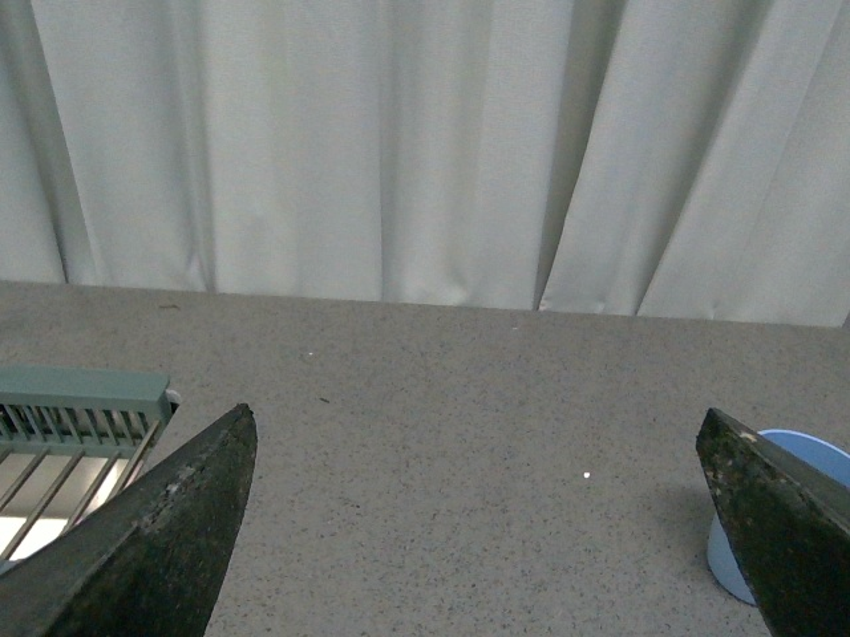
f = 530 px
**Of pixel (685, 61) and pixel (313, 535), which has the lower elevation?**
pixel (313, 535)

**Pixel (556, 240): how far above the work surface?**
95 millimetres

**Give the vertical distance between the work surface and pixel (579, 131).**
220 millimetres

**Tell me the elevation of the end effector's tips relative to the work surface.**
273 millimetres

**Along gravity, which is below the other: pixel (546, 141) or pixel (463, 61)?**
pixel (546, 141)

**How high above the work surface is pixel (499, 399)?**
0 millimetres

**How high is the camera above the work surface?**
344 millimetres

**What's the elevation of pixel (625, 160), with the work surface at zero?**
196 millimetres

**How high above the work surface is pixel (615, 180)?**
174 millimetres

